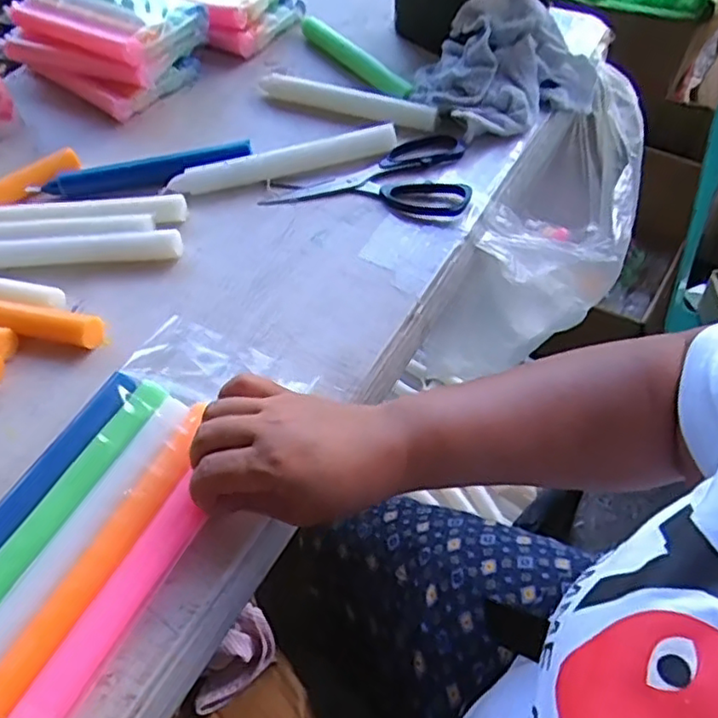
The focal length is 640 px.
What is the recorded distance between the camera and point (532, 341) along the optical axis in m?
0.649

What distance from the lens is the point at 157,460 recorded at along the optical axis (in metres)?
0.383

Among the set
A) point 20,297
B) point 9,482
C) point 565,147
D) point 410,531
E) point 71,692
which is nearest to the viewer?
point 71,692

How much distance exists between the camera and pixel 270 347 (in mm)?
460

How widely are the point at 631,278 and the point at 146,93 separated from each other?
3.374ft

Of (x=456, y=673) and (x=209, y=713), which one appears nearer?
(x=456, y=673)

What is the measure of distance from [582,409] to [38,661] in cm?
31.7

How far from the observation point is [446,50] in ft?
2.033

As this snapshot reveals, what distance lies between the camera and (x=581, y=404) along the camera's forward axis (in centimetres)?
36.3

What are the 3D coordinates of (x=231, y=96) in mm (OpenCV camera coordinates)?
(-136, -279, 677)

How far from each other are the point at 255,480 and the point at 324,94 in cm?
44.3

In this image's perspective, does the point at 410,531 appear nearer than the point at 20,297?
No

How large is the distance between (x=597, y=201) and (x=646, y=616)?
0.633 meters

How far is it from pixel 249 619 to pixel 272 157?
41.5 centimetres

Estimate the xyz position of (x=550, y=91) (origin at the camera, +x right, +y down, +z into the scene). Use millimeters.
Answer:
(181, -252, 604)

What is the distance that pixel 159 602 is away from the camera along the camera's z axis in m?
0.358

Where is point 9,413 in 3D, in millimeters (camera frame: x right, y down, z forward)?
(-246, 38, 447)

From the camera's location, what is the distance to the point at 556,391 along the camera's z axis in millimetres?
369

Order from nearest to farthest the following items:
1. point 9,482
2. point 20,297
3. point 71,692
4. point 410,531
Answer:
1. point 71,692
2. point 9,482
3. point 20,297
4. point 410,531

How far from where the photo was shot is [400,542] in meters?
0.548

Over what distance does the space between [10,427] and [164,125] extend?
0.392 m

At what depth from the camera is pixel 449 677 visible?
0.455 metres

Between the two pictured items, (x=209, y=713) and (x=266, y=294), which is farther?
(x=209, y=713)
